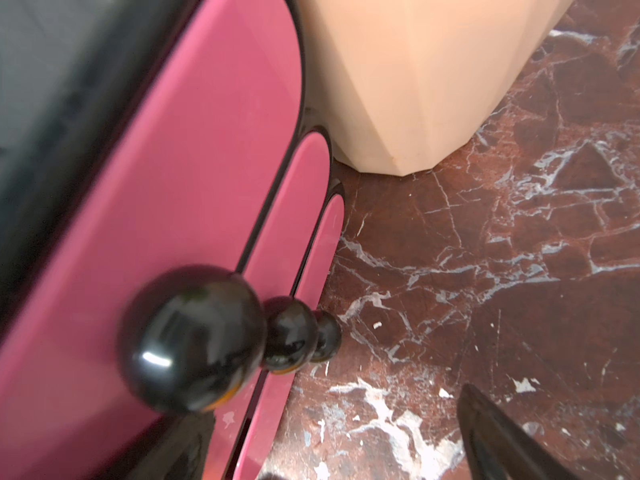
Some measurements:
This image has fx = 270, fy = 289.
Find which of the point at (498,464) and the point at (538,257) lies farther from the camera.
the point at (538,257)
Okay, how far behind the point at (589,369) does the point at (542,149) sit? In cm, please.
4.6 cm
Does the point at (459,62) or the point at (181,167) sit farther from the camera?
the point at (459,62)
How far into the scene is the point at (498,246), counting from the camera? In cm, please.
19.5 cm
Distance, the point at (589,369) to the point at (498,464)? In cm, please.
15.3 cm
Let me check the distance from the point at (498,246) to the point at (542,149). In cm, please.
8.6 cm
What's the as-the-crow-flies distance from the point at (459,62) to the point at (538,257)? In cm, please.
14.8 cm
